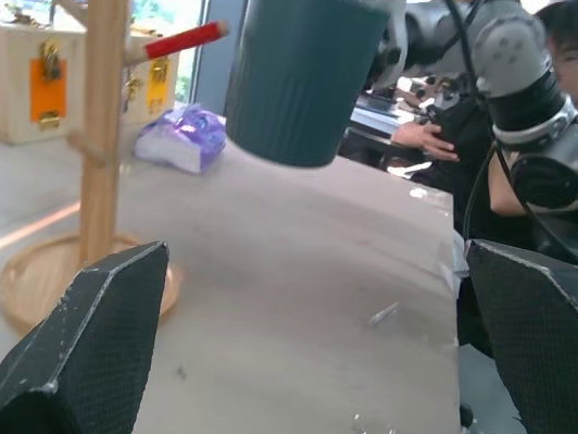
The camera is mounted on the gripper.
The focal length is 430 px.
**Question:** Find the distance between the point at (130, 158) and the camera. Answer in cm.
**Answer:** 52.8

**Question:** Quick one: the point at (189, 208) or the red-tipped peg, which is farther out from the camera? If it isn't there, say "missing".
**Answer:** point at (189, 208)

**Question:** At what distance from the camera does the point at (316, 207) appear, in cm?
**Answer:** 54.2

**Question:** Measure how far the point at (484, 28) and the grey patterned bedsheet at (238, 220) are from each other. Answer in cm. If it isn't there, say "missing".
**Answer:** missing

